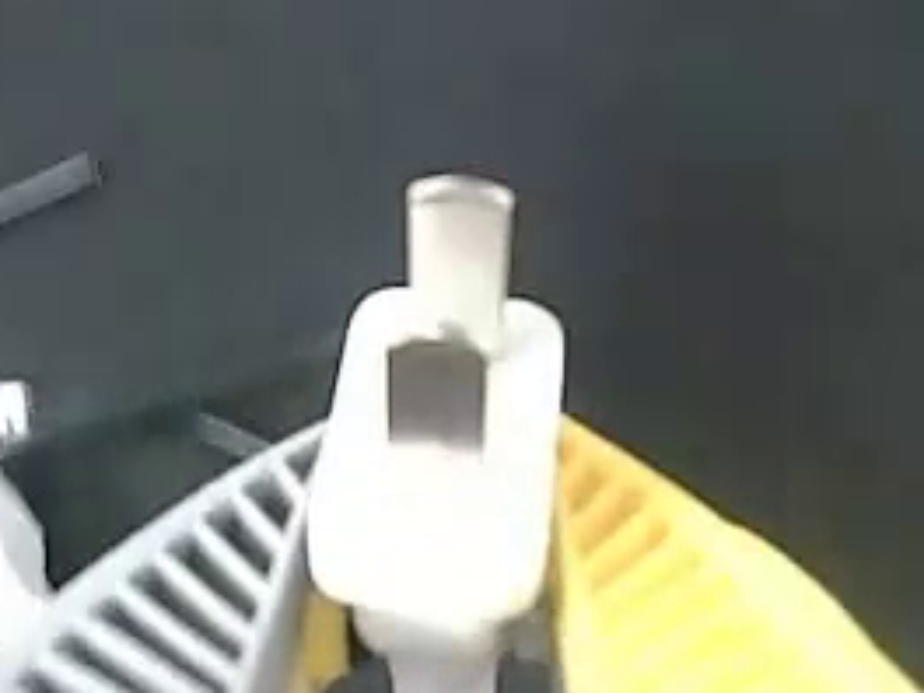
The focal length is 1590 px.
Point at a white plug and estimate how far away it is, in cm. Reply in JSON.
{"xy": [432, 477], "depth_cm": 11.6}
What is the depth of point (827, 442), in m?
0.291
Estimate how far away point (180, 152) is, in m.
0.355
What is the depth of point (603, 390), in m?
0.305
